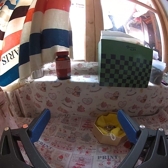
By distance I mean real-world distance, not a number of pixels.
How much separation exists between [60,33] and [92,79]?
192 mm

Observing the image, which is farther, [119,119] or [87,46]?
[87,46]

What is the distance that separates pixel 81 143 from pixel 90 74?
26.2 centimetres

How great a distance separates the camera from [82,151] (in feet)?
0.510

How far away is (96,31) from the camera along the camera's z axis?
0.336 metres

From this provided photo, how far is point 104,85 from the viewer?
22.5 centimetres

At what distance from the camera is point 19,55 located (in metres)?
0.176

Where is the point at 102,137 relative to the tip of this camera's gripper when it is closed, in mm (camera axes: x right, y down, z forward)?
(50, 97, 36)

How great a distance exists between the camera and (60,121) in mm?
269

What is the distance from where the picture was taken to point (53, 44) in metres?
0.218

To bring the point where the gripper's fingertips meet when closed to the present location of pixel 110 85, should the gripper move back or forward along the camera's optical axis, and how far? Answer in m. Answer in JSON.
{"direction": "forward", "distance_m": 0.094}

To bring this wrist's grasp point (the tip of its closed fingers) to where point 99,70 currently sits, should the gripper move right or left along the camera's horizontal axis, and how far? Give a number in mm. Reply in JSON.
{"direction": "right", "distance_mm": 46}

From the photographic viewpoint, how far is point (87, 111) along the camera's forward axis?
11.42 inches

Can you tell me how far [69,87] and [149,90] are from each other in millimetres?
307

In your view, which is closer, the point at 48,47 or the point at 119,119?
the point at 119,119

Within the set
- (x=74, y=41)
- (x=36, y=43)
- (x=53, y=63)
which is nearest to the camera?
(x=36, y=43)

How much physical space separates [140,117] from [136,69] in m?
0.222

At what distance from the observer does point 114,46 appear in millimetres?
181

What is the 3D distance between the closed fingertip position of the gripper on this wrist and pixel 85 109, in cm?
16.9

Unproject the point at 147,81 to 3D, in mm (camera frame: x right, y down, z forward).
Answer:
(211, -11, 200)

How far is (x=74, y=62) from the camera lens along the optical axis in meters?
0.365

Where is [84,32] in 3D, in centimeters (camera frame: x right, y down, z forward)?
(0.0, -28.1, 37.1)

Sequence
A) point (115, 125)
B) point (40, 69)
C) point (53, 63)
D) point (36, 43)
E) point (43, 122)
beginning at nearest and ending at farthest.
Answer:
point (43, 122) → point (36, 43) → point (115, 125) → point (40, 69) → point (53, 63)

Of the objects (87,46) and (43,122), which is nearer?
(43,122)

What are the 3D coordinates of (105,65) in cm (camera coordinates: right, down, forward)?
(5.6, -4.8, 20.4)

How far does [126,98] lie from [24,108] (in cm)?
46.6

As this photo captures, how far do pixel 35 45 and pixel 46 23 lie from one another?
0.250 feet
